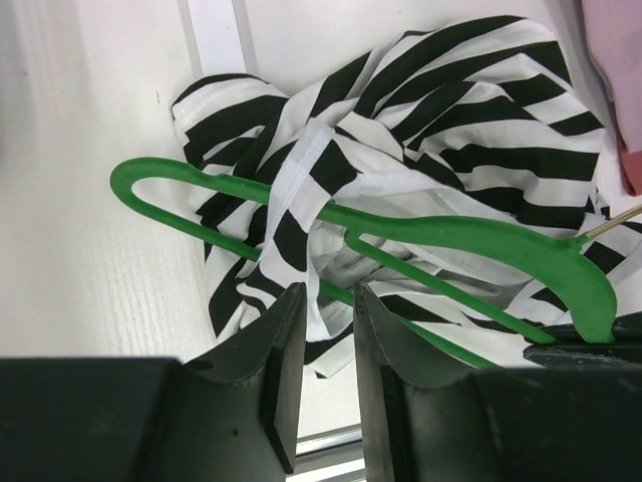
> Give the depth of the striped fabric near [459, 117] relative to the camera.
26.7 centimetres
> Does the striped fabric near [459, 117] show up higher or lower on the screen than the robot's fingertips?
Higher
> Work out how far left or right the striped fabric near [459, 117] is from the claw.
Right 8.9 centimetres
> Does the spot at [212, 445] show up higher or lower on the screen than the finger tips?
Lower
